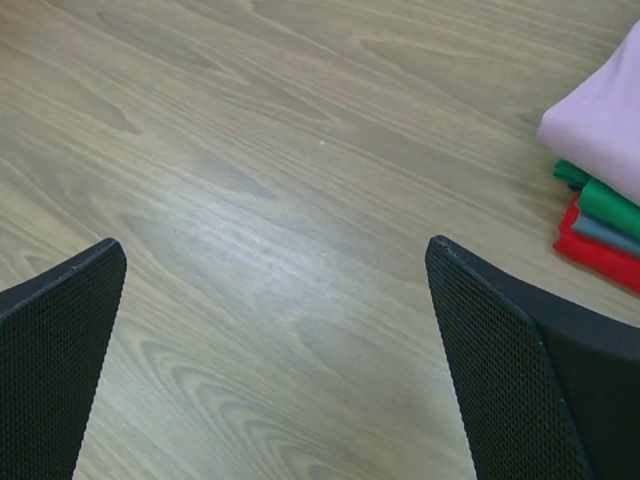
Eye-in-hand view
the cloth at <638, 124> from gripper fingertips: 216 mm
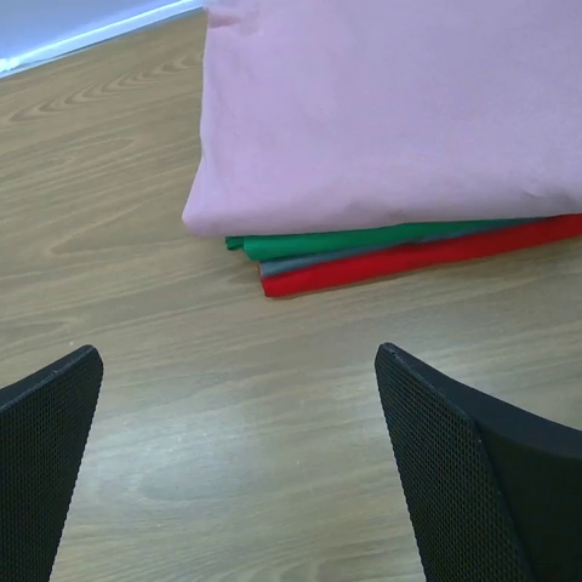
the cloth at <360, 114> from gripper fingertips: 213 mm
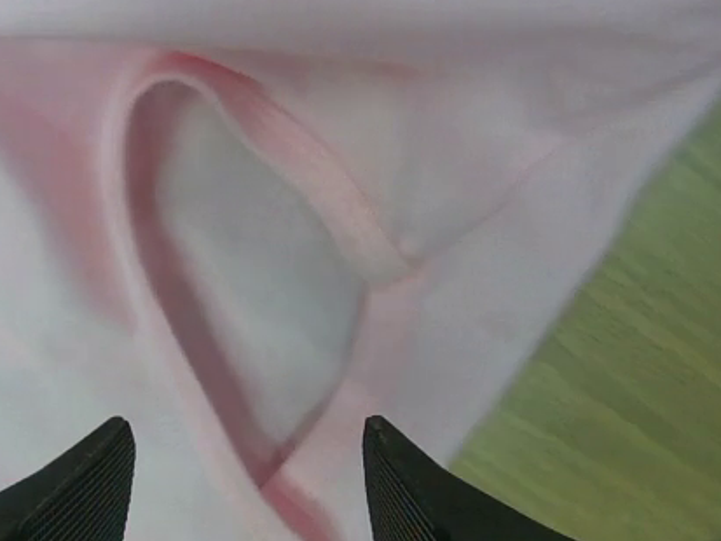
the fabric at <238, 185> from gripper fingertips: 72 mm
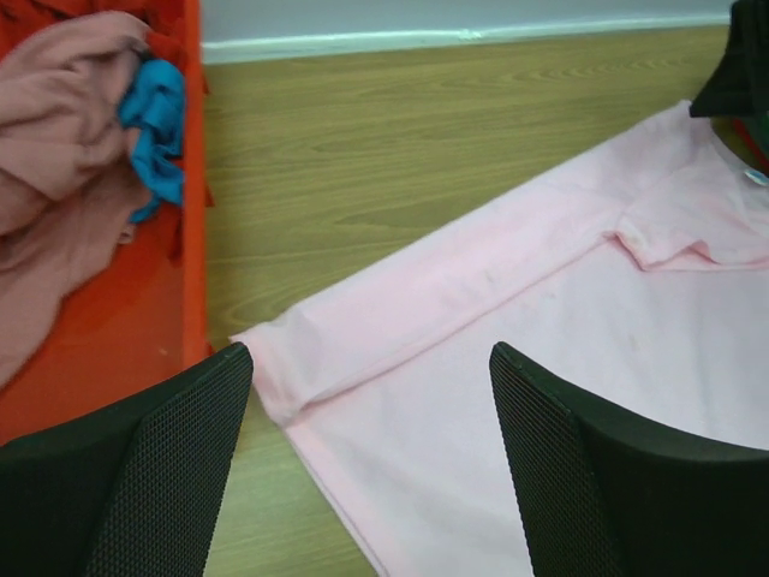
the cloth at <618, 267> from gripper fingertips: 381 mm
